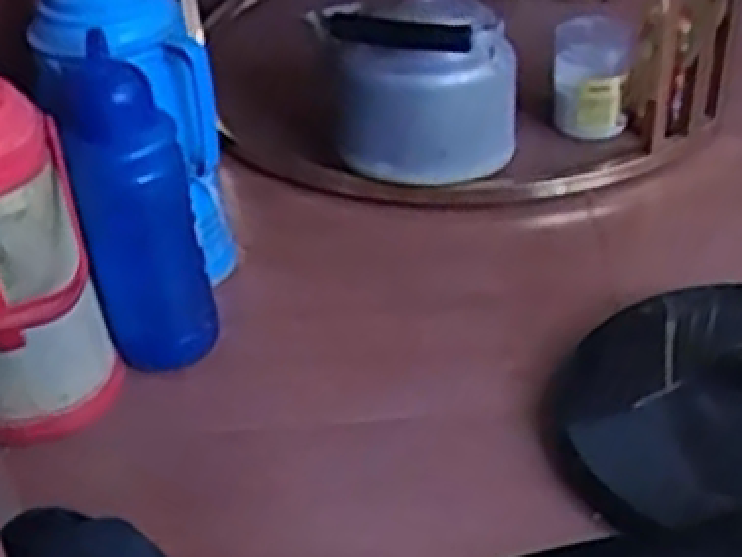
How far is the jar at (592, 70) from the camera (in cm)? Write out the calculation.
Opposite edges: (595, 14), (585, 141)
Physical size ≈ 16.8 cm
Apparent size = √((595 − 585)² + (141 − 14)²) = 127 px
Focal length ≈ 1160 px
Depth = focal length × physical size / apparent size = 1160 × 16.8 / 127 = 153.4 cm
